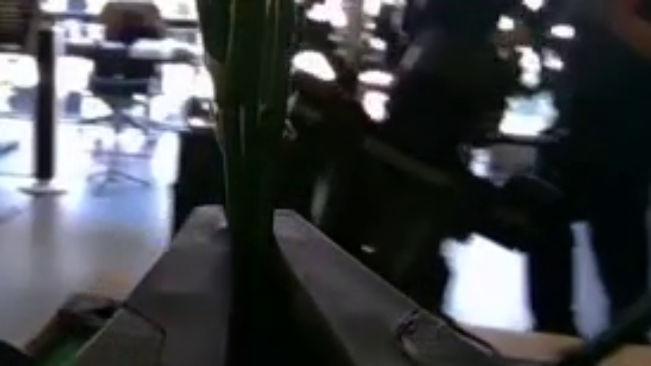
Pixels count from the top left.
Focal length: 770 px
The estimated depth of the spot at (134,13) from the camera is 13.5 feet.
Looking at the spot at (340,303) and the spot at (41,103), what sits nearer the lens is the spot at (340,303).
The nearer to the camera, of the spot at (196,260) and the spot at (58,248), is the spot at (196,260).
